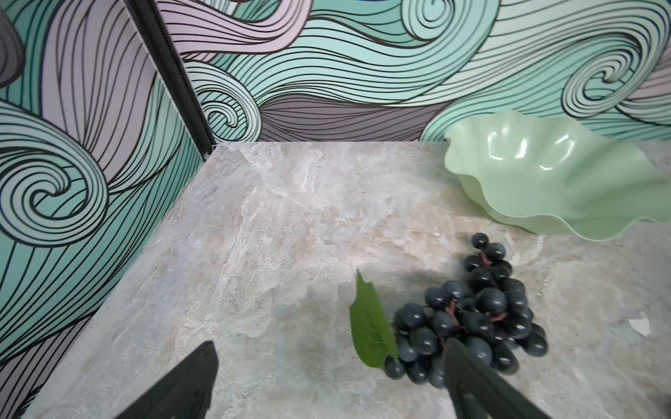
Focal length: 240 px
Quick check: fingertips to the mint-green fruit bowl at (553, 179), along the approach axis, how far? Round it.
28cm from the fingertips.
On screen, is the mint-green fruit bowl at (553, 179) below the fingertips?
No.
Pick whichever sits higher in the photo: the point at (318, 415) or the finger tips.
The finger tips are higher in the photo.
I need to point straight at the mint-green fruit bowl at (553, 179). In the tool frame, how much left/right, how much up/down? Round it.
The gripper should go 34cm to the right and 3cm down.
